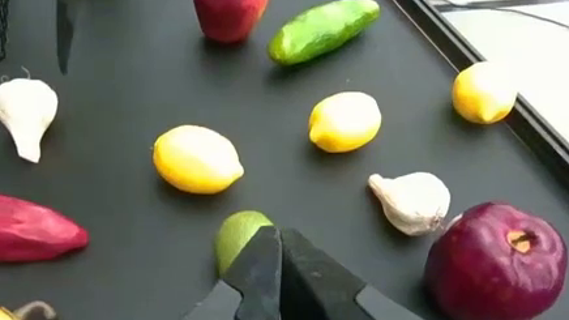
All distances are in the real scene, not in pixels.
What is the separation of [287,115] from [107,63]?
193mm

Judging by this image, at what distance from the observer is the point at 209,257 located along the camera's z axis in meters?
0.301

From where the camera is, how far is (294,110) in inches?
16.32

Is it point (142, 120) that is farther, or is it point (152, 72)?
point (152, 72)

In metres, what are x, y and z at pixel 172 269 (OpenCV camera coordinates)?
(-0.079, 0.077, 0.290)

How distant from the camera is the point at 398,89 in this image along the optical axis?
0.457 meters

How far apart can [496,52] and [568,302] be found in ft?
7.077

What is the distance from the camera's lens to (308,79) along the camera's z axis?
0.448 meters

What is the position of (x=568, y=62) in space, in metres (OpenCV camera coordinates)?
(1.395, -0.483, 2.240)

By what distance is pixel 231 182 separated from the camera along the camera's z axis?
0.316 meters

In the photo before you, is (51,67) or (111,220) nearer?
(111,220)

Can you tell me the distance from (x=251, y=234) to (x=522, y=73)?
221.8 centimetres

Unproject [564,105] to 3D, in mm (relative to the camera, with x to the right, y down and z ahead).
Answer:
(1232, -241, 1999)

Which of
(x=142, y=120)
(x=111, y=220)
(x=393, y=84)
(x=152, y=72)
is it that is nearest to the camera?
(x=111, y=220)

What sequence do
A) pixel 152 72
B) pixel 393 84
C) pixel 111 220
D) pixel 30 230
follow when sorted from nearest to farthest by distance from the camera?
1. pixel 30 230
2. pixel 111 220
3. pixel 152 72
4. pixel 393 84

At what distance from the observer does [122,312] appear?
0.870 ft

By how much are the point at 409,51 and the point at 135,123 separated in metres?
0.319

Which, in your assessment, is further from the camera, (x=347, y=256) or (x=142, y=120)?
(x=142, y=120)

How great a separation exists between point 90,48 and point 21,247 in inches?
9.62

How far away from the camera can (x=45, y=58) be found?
1.351ft

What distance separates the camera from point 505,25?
2.395 metres

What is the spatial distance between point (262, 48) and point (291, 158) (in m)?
0.159

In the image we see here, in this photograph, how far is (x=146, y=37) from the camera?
458 millimetres
